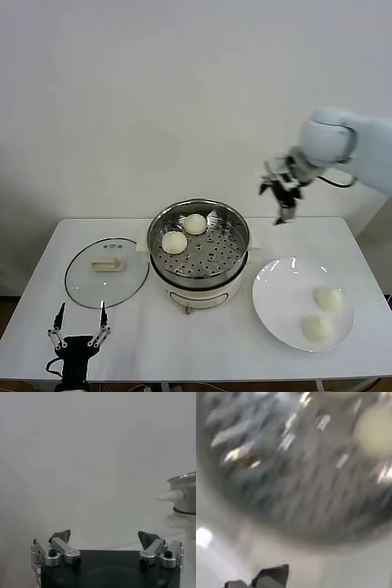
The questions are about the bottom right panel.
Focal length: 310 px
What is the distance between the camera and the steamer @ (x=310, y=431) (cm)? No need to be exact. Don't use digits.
thirty-eight centimetres

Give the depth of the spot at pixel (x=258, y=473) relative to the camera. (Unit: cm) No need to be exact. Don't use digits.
thirty-six centimetres

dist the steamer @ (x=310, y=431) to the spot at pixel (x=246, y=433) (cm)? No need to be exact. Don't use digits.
eight centimetres

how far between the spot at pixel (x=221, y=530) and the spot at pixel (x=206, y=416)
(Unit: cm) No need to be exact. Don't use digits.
twenty centimetres

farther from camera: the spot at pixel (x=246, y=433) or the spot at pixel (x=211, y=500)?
the spot at pixel (x=211, y=500)

